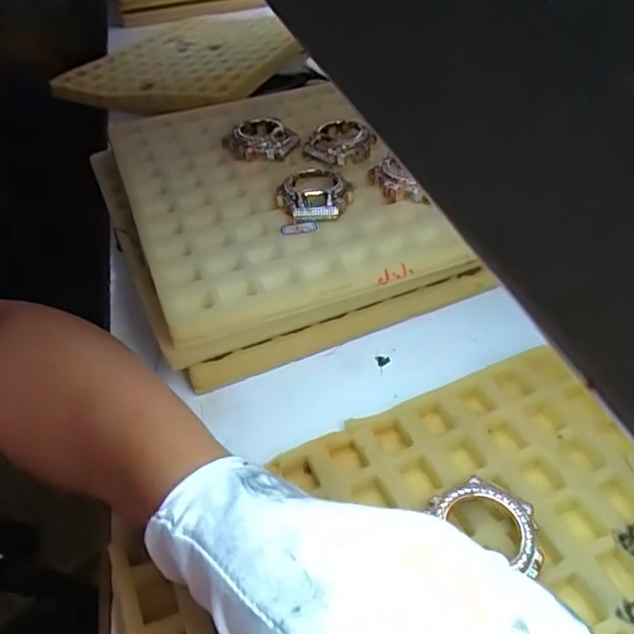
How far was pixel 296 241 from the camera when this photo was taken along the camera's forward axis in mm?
349

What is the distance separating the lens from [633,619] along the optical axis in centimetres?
22.1

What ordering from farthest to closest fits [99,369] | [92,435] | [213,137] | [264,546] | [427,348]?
[213,137]
[427,348]
[99,369]
[92,435]
[264,546]

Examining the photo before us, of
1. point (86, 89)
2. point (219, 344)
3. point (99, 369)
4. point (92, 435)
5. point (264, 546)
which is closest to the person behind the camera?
point (264, 546)

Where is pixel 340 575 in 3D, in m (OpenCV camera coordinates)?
(0.007, 0.074, 0.160)

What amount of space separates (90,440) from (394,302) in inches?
7.79

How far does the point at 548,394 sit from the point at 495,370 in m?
0.031

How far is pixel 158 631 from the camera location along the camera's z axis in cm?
22.4

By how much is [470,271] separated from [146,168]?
24.6 cm

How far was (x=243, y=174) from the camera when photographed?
404 millimetres

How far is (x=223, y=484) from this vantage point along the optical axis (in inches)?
7.48

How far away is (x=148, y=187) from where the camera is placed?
15.73 inches

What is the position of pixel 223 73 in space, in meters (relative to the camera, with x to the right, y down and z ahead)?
(-0.094, -0.246, 0.564)

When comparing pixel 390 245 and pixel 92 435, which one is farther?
pixel 390 245

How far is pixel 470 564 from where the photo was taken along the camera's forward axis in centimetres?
16.8

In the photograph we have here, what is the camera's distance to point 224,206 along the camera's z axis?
0.377 metres

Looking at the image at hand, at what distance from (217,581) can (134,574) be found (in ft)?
0.318

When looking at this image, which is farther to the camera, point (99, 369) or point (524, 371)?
point (524, 371)

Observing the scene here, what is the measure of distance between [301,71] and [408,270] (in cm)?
38.5

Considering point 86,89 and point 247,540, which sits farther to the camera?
point 86,89

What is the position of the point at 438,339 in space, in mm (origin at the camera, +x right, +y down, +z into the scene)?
(78, 14, 356)

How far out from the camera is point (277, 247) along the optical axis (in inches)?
13.61

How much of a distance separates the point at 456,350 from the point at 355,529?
0.675ft
